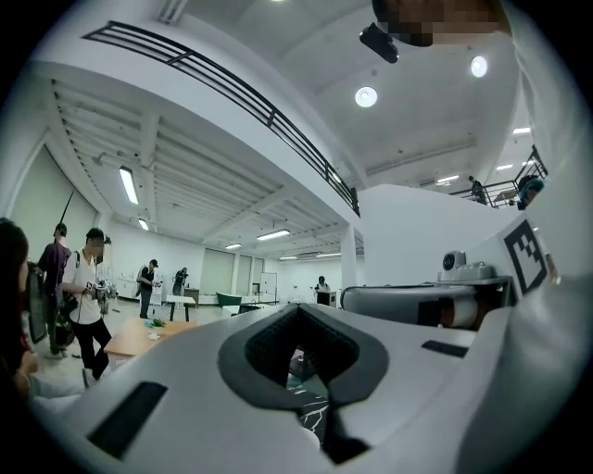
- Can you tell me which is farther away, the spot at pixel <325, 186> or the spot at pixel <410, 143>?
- The spot at pixel <410, 143>.
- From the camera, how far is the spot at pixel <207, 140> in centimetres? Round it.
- Around 106 centimeters.
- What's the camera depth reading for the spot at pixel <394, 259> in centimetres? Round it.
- Around 304 centimeters.
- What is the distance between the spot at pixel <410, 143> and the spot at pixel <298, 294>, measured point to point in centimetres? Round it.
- Around 776 centimeters.
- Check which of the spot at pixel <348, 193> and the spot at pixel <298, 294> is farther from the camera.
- The spot at pixel <298, 294>.
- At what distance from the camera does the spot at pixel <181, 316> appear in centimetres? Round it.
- Around 346 centimeters.
